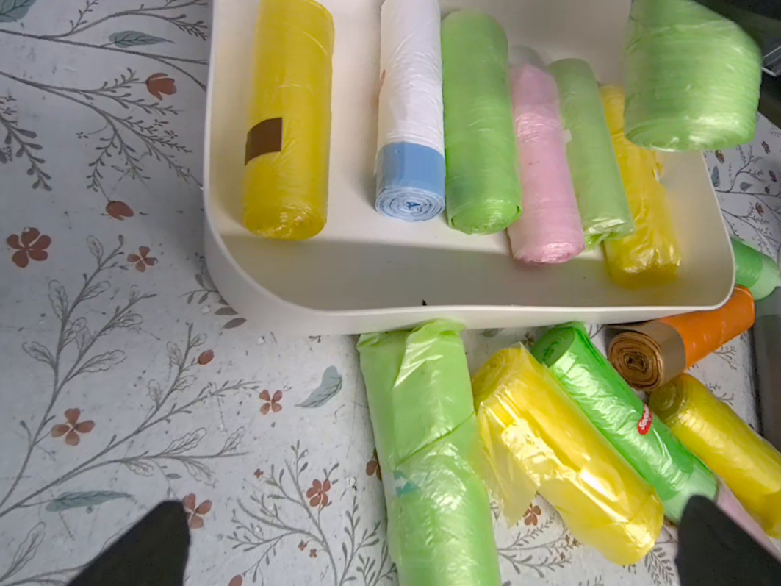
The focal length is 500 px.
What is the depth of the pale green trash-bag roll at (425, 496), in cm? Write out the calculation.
True span ≈ 4.9 cm
Opposite edges: (387, 502), (485, 487)
Span in the image = sqrt((485 - 387)^2 + (502 - 487)^2) = 99 px
Distance = focal length * true span / span in the image = 500 * 4.9 / 99 = 24.7 cm
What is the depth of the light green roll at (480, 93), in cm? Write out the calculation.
True span ≈ 14.4 cm
Opposite edges: (478, 12), (485, 233)
Span in the image = sqrt((485 - 478)^2 + (233 - 12)^2) = 221 px
Distance = focal length * true span / span in the image = 500 * 14.4 / 221 = 32.6 cm
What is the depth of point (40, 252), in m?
0.228
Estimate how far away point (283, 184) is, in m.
0.244
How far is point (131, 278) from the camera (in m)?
0.242
